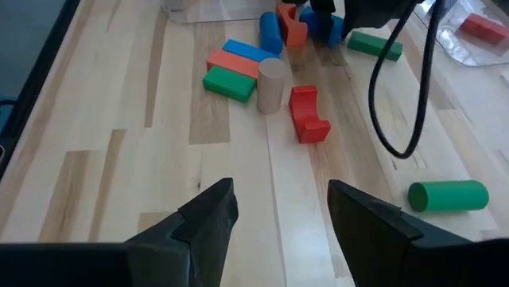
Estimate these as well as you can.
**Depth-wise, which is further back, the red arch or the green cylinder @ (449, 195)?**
The red arch.

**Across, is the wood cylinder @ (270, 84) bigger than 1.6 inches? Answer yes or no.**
No.

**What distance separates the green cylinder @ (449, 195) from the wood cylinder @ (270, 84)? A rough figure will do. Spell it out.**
Eight inches.

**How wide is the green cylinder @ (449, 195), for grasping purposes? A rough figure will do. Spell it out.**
One inch.

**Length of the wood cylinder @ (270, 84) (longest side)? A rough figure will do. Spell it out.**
Three inches.

